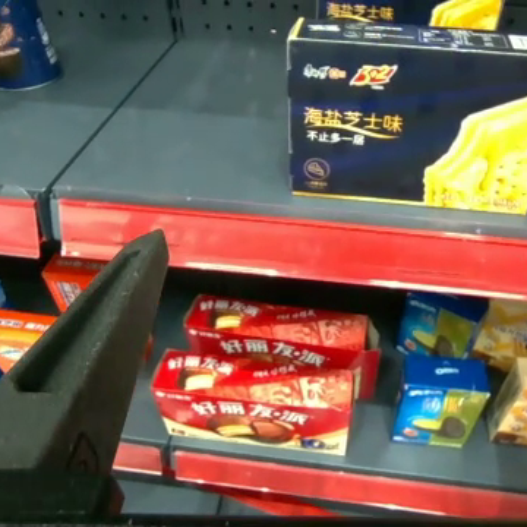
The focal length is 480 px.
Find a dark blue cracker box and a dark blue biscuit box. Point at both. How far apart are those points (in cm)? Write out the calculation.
Dark blue cracker box: at (445, 382), depth ≈ 46.9 cm
Dark blue biscuit box: at (432, 107), depth ≈ 24.0 cm
Gap across the image ≈ 20.5 cm
Depth gap = 46.9 - 24.0 = 22.9 cm
Total distance = sqrt(gap across the image^2 + depth gap^2) = sqrt(20.5^2 + 22.9^2) = 30.7 cm
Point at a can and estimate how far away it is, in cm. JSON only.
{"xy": [3, 22], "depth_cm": 35.1}
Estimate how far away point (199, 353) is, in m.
0.537
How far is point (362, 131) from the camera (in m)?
0.253
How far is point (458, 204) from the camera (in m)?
0.278
